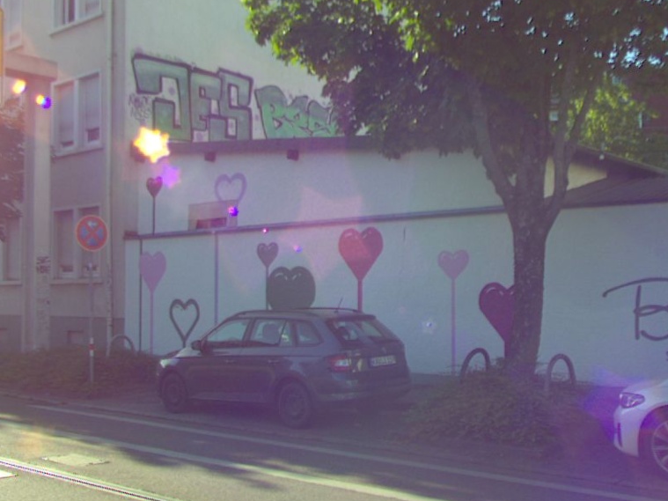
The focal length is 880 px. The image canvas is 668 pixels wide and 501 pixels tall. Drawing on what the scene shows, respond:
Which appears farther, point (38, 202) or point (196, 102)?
point (196, 102)

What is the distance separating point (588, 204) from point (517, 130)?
4.56 meters

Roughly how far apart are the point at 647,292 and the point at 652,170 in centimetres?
477

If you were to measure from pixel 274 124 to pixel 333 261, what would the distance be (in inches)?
354

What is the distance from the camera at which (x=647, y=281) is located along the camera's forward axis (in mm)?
11761

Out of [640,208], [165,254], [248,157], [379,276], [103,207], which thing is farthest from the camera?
[103,207]

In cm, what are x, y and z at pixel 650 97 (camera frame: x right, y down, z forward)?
(404, -190, 1113)

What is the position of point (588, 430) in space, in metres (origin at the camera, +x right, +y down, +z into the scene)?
(2.89, 1.98, 9.83)

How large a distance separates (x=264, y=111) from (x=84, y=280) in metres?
6.37

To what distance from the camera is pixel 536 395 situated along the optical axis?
957cm

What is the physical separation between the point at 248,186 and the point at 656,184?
786cm

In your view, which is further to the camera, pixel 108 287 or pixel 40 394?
pixel 108 287

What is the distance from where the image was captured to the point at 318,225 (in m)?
15.9

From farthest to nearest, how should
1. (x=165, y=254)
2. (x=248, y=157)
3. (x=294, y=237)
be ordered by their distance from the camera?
1. (x=165, y=254)
2. (x=248, y=157)
3. (x=294, y=237)

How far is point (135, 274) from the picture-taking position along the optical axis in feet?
65.3

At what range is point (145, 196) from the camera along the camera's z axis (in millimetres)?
20317

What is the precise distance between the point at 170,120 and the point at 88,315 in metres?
4.94

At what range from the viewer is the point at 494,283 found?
13.4m

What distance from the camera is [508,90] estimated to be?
10218 mm

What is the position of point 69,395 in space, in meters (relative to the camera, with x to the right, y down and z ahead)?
(-4.48, 2.39, 14.98)

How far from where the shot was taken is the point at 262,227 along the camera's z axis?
1751cm

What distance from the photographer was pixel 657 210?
11692 millimetres

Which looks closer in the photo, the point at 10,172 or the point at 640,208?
the point at 640,208
